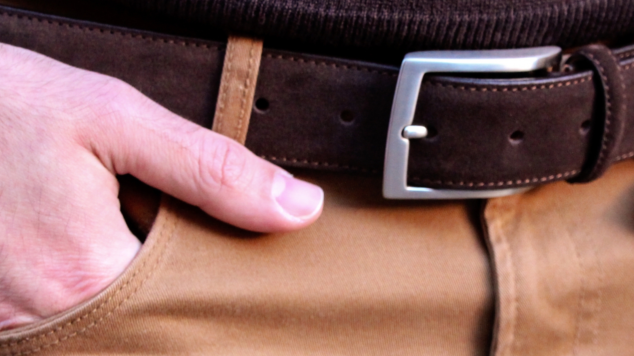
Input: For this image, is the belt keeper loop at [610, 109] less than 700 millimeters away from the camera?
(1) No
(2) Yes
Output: 2
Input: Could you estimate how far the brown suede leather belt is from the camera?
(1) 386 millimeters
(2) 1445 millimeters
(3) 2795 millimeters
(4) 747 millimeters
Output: 1
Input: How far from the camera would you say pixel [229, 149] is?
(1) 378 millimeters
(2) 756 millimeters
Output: 1
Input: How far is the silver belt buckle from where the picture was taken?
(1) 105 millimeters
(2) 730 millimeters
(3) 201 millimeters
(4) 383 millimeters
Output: 4
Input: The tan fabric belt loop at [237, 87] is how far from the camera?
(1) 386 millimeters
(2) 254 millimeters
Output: 1
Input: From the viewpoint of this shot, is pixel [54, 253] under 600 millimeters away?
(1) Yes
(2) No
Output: 1
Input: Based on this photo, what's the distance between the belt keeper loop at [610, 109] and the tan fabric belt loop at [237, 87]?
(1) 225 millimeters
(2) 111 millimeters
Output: 2
